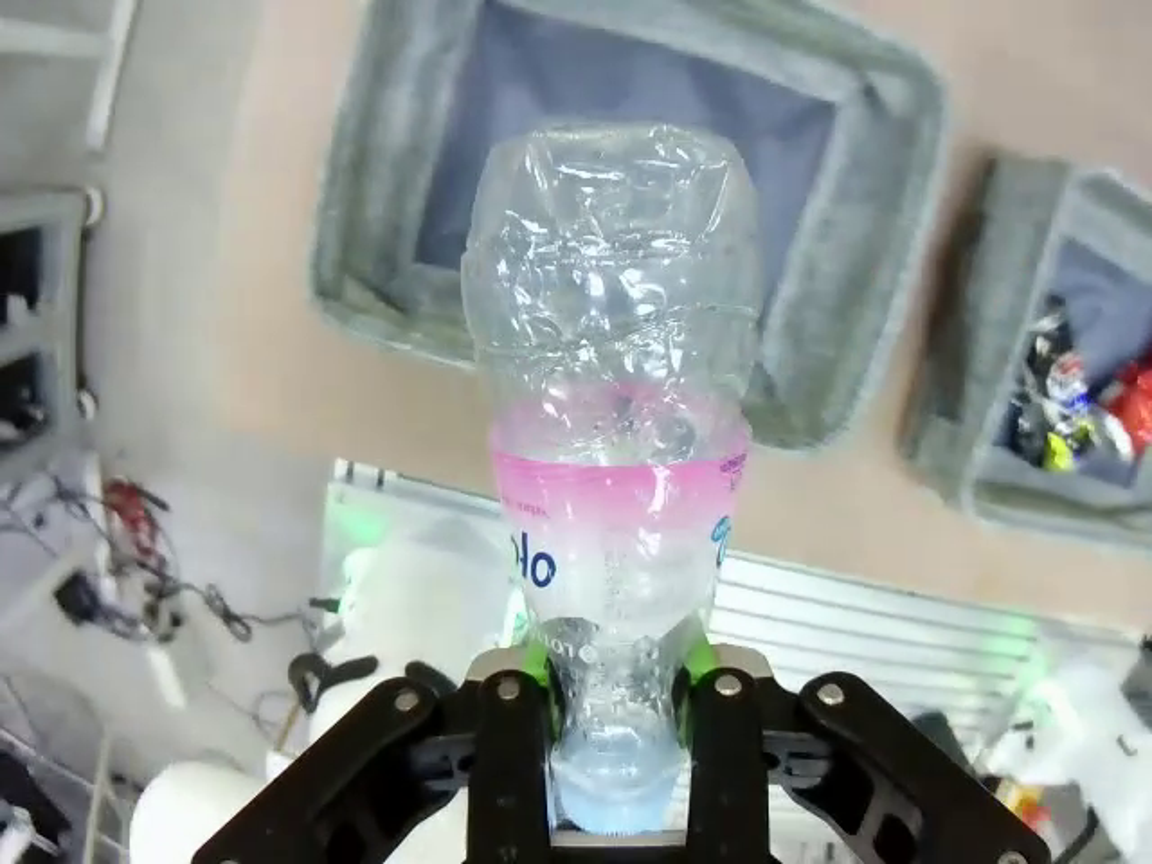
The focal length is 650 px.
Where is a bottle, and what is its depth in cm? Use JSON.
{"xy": [614, 288], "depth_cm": 9.5}
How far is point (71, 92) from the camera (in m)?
1.052
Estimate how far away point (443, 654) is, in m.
0.456
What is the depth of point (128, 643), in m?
1.651
